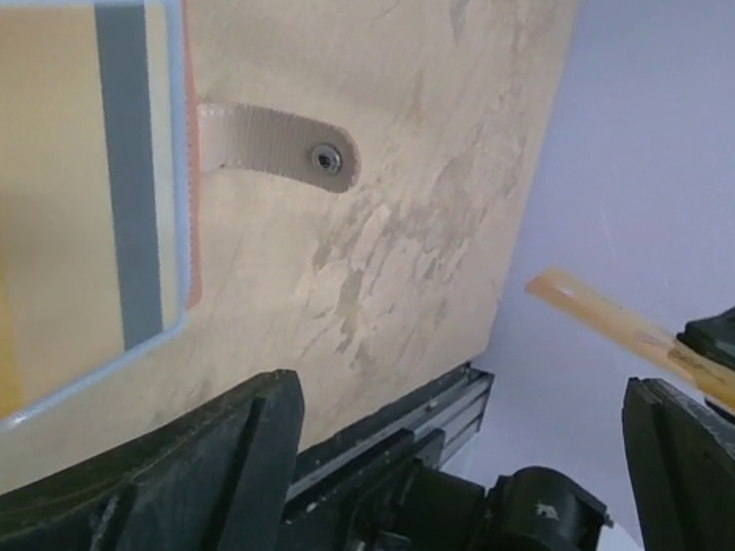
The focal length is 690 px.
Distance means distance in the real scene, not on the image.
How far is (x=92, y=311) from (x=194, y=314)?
67 mm

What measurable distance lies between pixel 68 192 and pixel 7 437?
70mm

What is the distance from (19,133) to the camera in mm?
146

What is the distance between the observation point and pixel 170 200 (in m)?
0.19

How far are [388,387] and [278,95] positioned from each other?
0.847 feet

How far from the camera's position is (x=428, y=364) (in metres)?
0.54

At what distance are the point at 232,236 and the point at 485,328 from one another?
49.9 cm

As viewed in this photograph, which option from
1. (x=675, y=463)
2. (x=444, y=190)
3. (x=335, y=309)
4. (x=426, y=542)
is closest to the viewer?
(x=675, y=463)

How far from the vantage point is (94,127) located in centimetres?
16.1

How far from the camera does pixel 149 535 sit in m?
0.09

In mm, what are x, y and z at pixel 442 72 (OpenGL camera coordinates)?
(44, 116, -388)

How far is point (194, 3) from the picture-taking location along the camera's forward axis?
0.661 ft

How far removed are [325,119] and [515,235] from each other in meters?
0.47

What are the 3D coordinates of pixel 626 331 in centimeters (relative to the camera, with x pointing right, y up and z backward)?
(8.1, -1.8, -20.3)

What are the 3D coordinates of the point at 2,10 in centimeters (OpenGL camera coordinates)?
(-6.4, 4.8, -13.6)

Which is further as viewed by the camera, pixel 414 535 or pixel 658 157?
pixel 658 157

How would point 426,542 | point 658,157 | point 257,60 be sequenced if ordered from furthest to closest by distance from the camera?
point 658,157 → point 426,542 → point 257,60

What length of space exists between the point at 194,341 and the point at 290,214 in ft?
0.21

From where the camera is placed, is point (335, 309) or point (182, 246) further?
point (335, 309)

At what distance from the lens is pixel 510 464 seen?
2.568 feet

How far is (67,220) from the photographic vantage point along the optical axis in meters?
0.16

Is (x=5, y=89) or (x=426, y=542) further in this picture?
(x=426, y=542)

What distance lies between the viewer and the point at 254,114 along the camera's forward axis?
221 millimetres
